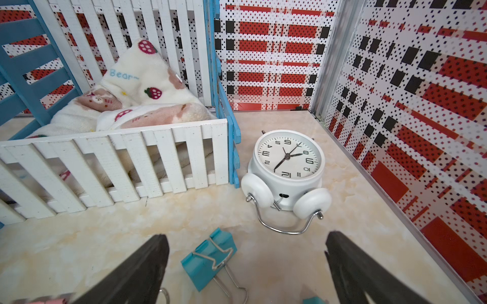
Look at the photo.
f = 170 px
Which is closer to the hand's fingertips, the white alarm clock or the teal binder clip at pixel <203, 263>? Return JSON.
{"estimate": "teal binder clip"}
